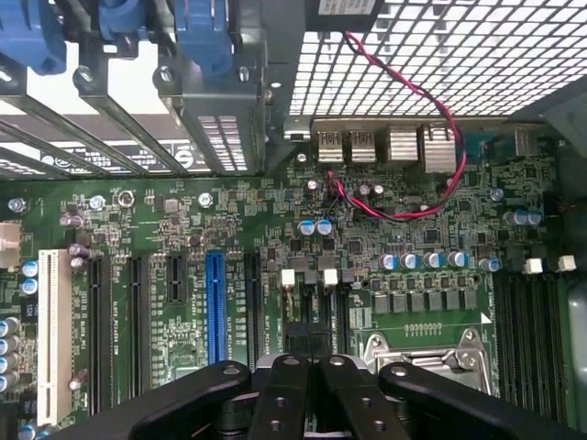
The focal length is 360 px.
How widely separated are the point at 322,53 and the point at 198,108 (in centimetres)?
4.4

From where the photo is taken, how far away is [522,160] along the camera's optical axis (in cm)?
21.9

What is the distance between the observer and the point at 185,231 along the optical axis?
20.0 cm

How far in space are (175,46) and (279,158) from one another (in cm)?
11.4

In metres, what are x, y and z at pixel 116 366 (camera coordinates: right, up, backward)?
(-0.094, -0.076, -0.192)

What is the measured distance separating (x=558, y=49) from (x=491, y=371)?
6.80 inches

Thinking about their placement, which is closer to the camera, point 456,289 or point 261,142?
point 261,142

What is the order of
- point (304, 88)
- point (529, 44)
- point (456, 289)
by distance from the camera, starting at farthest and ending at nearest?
1. point (456, 289)
2. point (304, 88)
3. point (529, 44)

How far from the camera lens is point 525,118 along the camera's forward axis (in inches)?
7.17

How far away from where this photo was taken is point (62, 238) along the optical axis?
0.194 metres

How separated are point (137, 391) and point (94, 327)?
4.1 centimetres

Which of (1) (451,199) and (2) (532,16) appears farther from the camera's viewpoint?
(1) (451,199)

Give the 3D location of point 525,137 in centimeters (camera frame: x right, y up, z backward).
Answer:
(12.6, 4.7, -19.3)

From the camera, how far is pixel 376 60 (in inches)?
3.97

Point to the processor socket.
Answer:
[431,352]

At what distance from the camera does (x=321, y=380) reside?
0.104 m

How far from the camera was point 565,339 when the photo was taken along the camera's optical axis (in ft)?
0.696

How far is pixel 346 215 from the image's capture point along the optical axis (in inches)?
8.12
